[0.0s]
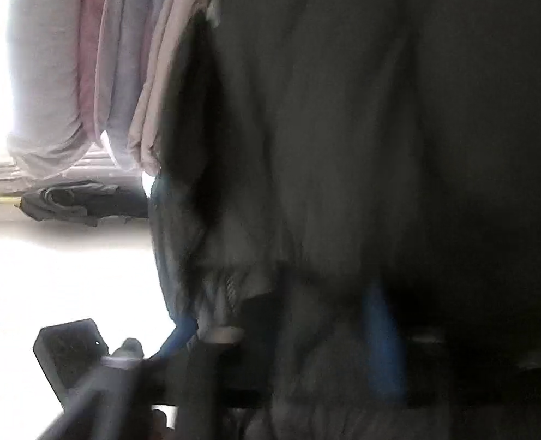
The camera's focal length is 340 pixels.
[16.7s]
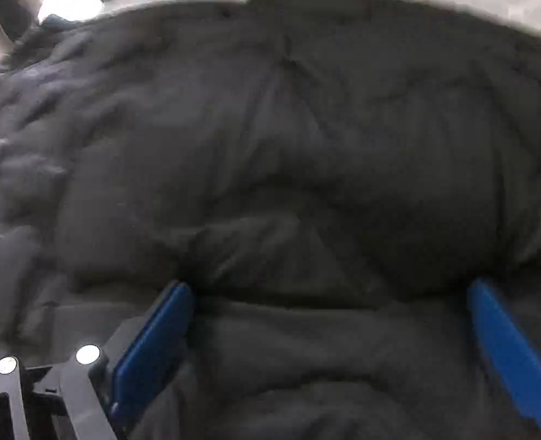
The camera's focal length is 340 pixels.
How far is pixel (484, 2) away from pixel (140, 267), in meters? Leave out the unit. 0.3
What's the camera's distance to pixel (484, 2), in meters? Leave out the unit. 0.2
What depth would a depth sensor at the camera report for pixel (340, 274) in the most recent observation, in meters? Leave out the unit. 0.1
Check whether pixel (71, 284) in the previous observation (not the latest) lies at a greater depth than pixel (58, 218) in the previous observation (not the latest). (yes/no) No.
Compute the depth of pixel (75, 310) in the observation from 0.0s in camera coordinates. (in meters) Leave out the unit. 1.5
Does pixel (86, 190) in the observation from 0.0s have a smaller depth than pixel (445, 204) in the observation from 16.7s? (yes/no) No.
